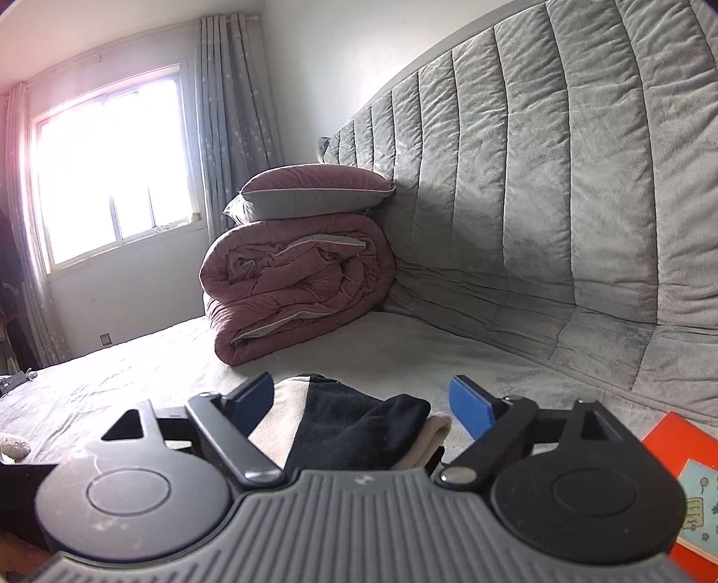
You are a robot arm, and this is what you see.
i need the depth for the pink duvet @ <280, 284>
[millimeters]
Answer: ~801 millimeters
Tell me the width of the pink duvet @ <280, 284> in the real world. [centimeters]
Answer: ~31 centimeters
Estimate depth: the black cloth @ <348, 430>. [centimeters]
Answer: ~22 centimeters
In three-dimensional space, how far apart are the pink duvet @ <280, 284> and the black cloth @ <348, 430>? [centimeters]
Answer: ~62 centimeters
